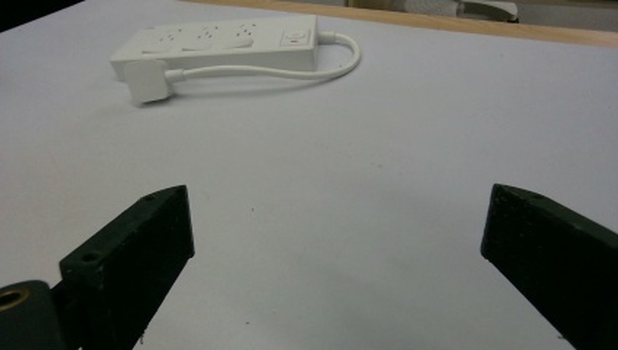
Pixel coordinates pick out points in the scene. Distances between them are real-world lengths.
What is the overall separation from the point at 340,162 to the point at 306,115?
63 millimetres

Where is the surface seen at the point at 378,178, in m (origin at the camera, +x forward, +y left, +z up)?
(0.209, -0.046, -0.003)

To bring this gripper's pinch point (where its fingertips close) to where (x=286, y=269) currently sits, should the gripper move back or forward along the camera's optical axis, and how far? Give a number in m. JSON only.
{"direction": "forward", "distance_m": 0.057}

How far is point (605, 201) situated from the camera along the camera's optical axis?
18.0cm

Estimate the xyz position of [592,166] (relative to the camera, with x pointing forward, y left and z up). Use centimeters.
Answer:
(19.9, -18.0, 0.5)

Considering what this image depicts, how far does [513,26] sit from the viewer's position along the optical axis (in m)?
0.399

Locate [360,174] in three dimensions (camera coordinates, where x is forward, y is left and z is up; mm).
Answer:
(213, -35, 0)

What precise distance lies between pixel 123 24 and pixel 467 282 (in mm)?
549

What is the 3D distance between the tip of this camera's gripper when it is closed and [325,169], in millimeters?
107

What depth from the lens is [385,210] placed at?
0.624 feet

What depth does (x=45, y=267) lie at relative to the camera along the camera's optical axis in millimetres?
183

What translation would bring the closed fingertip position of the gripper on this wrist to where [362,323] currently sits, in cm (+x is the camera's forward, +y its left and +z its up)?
(3.4, -1.6, -6.2)

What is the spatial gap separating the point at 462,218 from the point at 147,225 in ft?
0.547

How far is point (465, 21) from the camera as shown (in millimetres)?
421

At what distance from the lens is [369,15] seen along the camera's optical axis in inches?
18.23

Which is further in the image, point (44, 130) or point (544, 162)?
point (44, 130)

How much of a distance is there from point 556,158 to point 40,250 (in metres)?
0.333

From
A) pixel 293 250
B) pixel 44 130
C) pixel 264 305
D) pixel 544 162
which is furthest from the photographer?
pixel 44 130

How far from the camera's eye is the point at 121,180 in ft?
0.757

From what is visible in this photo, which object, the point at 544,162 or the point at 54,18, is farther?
the point at 54,18

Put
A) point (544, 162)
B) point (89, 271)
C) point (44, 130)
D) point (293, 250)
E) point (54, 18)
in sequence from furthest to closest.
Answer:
point (54, 18) → point (44, 130) → point (544, 162) → point (293, 250) → point (89, 271)

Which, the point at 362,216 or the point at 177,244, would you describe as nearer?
the point at 177,244

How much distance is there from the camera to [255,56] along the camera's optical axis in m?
0.308

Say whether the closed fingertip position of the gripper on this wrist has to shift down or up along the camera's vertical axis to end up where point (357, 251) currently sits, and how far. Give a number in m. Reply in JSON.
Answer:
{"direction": "down", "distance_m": 0.035}

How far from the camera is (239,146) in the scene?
0.245 metres

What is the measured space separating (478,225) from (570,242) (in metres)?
0.115

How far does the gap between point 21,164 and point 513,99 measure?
403mm
